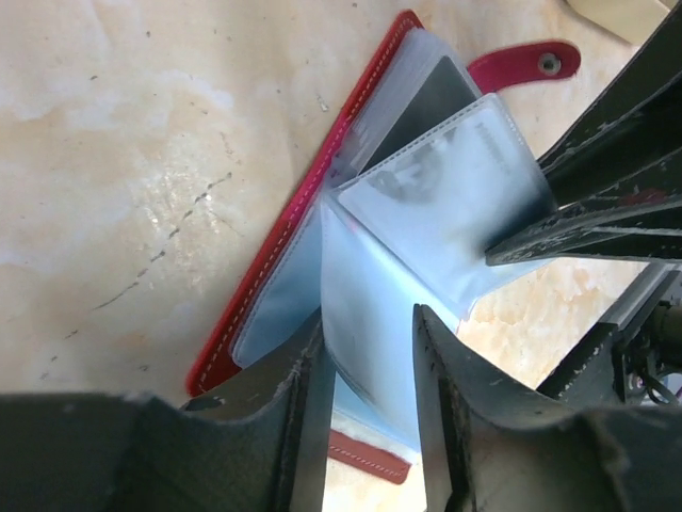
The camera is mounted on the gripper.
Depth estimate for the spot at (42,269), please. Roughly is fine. roughly 11 cm
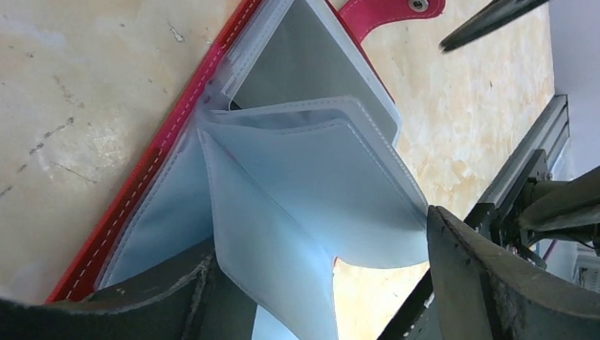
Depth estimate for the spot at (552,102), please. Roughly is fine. roughly 59 cm
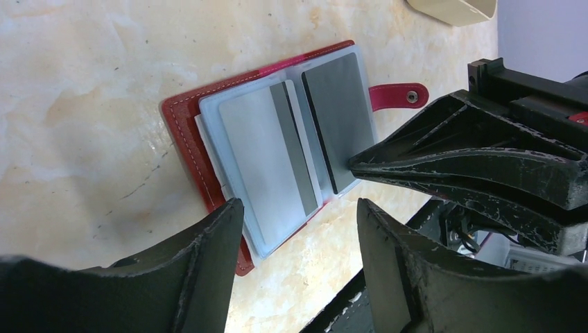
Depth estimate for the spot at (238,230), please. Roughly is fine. roughly 14 cm
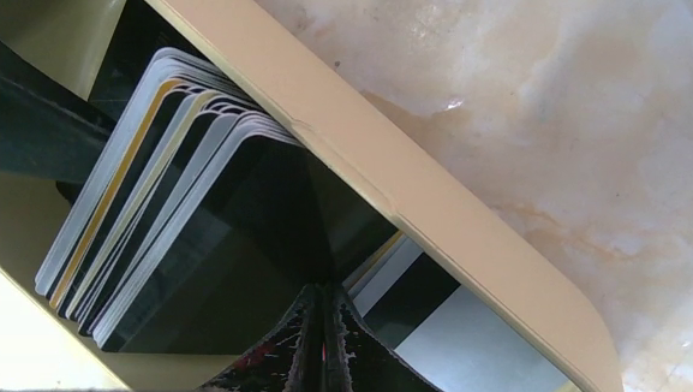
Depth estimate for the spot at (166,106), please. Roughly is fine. roughly 11 cm
